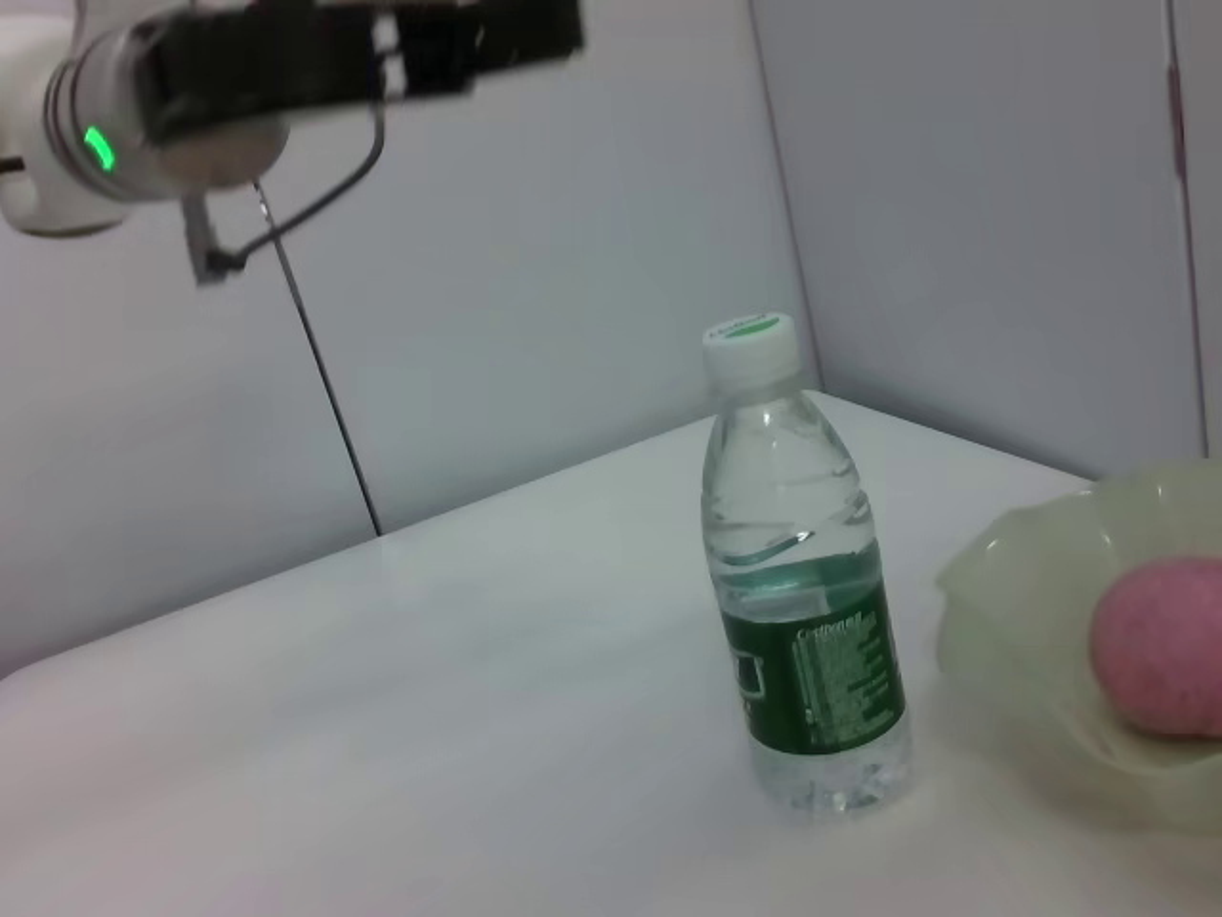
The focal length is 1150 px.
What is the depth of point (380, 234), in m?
0.783
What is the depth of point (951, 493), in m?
0.658
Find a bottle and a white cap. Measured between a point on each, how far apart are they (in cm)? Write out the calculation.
Bottle: at (795, 568), depth: about 37.8 cm
White cap: at (749, 352), depth: about 36.6 cm
Gap across the image: about 7.1 cm
Depth gap = 37.8 - 36.6 = 1.2 cm
Distance = sqrt(gap across the image^2 + depth gap^2) = sqrt(7.1^2 + 1.2^2) = 7.2 cm
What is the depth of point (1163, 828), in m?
0.374
